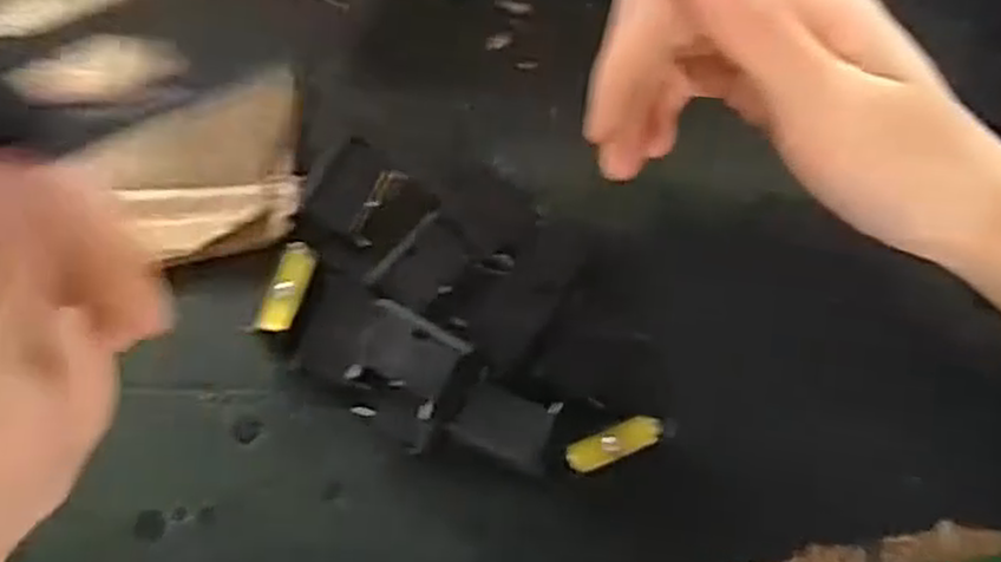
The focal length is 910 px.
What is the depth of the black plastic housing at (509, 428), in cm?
30.8
